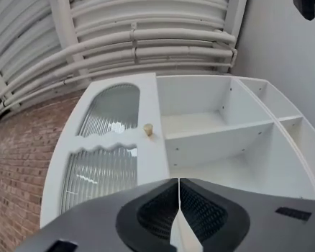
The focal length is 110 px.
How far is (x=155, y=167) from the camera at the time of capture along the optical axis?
0.617 feet

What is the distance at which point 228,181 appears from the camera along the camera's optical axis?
1.169ft

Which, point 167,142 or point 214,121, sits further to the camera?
point 214,121

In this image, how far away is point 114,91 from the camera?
392 millimetres

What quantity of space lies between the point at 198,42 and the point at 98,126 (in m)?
1.393

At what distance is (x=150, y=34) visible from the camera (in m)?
0.752

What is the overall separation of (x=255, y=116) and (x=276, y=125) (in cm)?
10.2

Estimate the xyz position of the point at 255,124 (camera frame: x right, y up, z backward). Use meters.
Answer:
(0.298, 0.005, -0.249)

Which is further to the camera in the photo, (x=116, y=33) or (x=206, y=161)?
(x=116, y=33)

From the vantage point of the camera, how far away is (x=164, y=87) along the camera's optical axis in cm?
49.4

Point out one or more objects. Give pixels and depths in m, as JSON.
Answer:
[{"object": "knob", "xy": [147, 130], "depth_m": 0.224}]

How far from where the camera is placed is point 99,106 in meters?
0.344

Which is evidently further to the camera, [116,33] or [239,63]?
[239,63]

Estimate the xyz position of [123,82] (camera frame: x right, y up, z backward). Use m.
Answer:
(-0.135, 0.169, -0.412)

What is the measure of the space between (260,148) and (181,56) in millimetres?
1006

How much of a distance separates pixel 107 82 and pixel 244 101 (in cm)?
60.8

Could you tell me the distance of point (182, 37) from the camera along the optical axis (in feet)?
2.551

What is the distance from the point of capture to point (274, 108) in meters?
0.408
